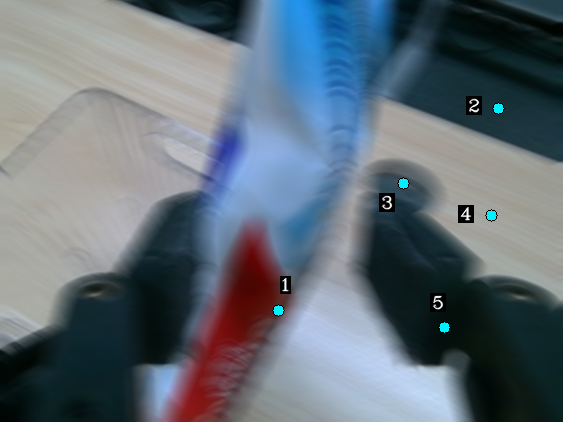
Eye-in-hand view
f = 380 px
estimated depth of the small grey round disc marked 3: 30 cm
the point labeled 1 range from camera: 11 cm
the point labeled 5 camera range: 8 cm
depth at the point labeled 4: 28 cm
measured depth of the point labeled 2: 135 cm
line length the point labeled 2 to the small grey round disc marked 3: 127 cm
